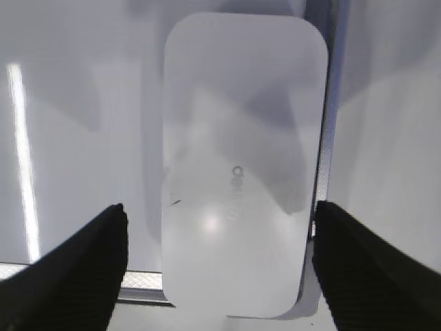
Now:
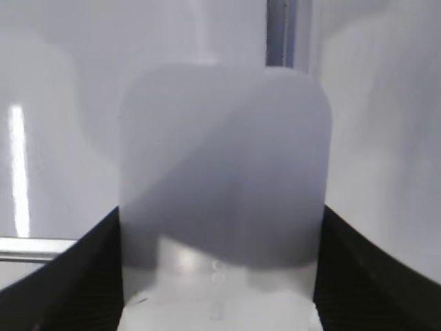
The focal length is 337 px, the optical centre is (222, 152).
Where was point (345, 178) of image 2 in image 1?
[402, 185]
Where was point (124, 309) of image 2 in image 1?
moved
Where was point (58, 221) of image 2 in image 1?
[20, 231]
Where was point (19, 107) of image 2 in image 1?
out of view
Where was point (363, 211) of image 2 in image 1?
[422, 227]
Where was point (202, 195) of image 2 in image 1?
out of view
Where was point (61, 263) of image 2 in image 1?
on the gripper
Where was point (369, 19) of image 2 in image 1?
out of view
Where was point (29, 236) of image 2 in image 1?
out of view
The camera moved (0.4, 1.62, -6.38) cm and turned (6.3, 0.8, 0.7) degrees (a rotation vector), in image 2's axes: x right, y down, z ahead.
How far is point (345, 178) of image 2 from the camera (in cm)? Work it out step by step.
In image 1: (402, 185)
Lens distortion: small
Without the rotation = (402, 185) rotated by (-6.3, -0.8, -0.7) degrees = (400, 220)
Shift in x = 400 - 345 = 55 px
Pixels from centre = 400 - 222 = 178 px
Depth = (focal length · move right - pixels from centre · move ahead) / shift = (337 · 0.4 - 178 · (-6.38)) / 55 = (134.8 - (-1135.64)) / 55 = 1270.44 / 55 = 23.1 cm
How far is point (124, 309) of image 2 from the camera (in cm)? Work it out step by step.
In image 1: it moved, so can't triangulate
Estimated depth ≈ 10.8 cm
